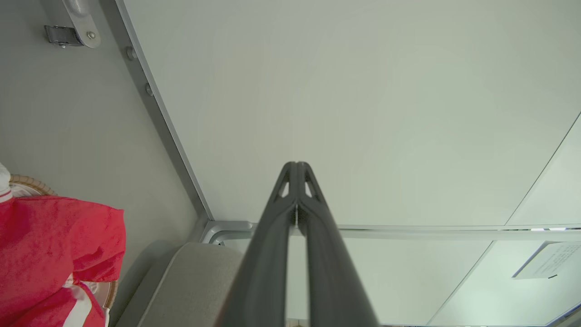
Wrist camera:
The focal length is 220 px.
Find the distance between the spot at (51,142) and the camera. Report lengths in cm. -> 40.7 cm.
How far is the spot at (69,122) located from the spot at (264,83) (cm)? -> 43.1 cm.
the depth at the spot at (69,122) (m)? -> 0.441 m.
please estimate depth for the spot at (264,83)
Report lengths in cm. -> 56.4 cm.
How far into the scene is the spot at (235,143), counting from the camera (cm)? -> 68.3 cm.
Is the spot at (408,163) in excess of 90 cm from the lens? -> No.
